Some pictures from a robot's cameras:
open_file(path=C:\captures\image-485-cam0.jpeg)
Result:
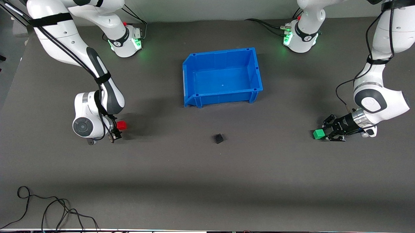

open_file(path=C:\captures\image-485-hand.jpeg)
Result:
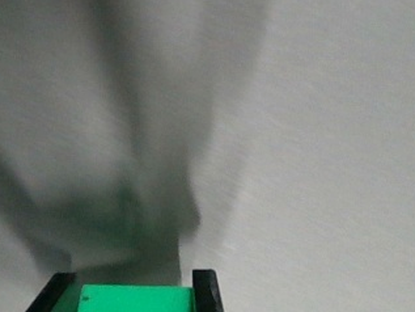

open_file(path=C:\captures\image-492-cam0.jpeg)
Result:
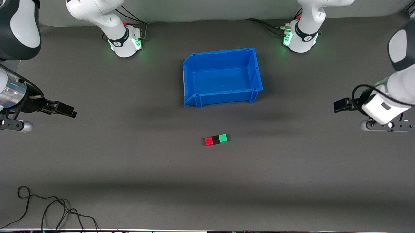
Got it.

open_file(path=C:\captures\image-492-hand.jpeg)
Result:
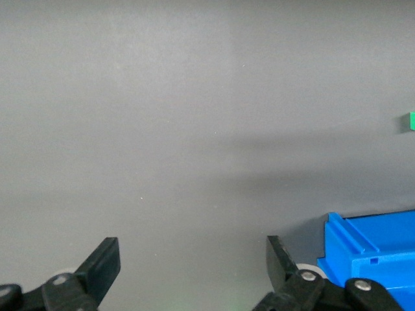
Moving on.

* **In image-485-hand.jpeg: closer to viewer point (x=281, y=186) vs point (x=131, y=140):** point (x=131, y=140)
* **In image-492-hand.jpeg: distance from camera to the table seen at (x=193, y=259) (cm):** 58.1
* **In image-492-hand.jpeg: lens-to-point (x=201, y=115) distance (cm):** 48.9
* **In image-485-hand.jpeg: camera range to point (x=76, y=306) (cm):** 15.4
